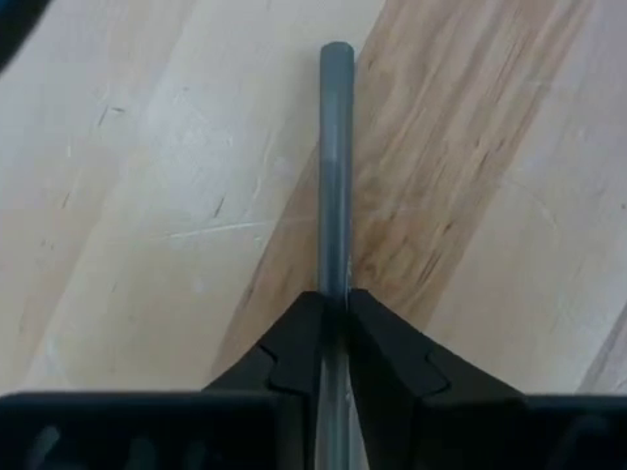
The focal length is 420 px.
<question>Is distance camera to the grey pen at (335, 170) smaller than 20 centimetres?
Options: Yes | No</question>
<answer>Yes</answer>
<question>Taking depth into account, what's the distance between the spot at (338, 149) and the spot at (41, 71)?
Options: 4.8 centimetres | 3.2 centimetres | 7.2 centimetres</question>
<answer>7.2 centimetres</answer>
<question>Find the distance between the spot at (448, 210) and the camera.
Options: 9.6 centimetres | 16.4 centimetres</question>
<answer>9.6 centimetres</answer>
